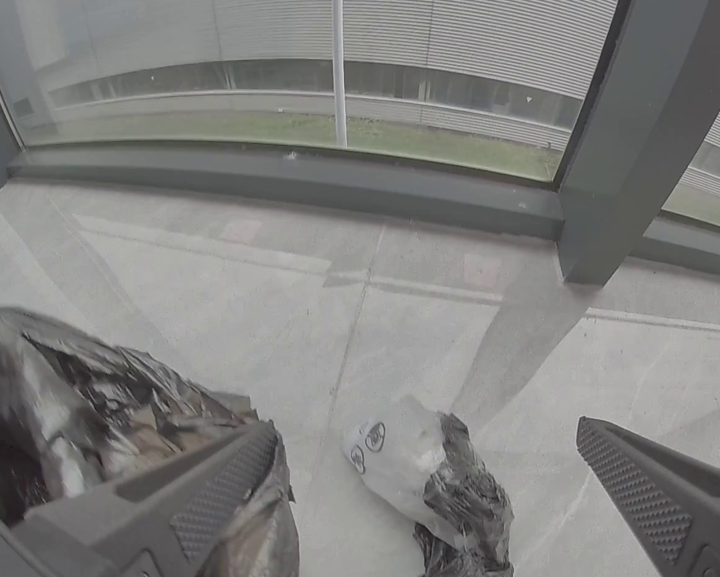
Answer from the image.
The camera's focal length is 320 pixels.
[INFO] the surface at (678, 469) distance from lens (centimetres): 4
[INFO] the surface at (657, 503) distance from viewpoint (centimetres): 4
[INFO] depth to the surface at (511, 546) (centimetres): 22
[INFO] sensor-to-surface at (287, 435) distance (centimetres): 30
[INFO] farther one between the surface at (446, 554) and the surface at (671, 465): surface at (446, 554)
